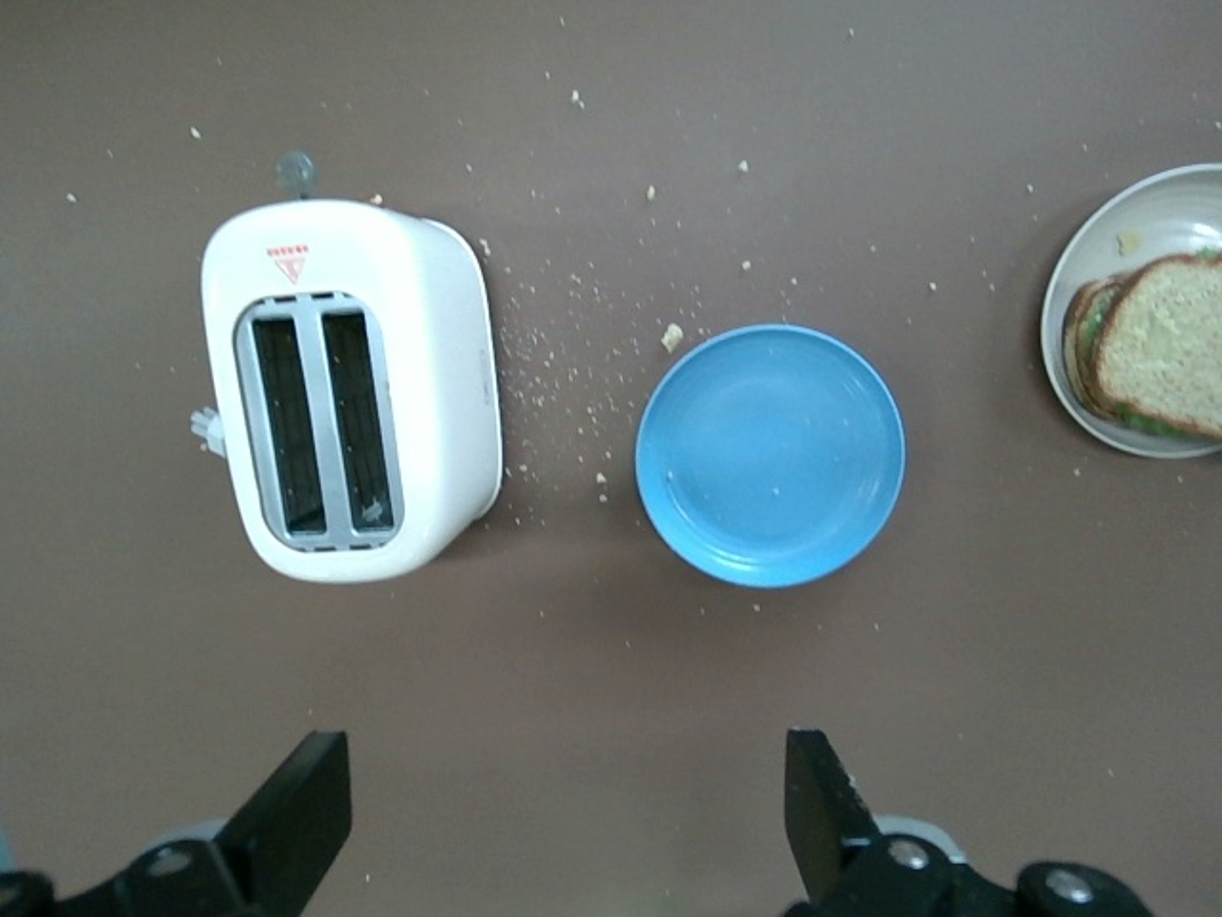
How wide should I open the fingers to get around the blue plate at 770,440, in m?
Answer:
0.20 m.
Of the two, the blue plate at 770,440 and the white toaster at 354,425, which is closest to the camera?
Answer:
The white toaster.
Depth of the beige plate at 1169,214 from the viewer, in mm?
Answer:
513 mm.
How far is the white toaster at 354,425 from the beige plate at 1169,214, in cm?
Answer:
57 cm.
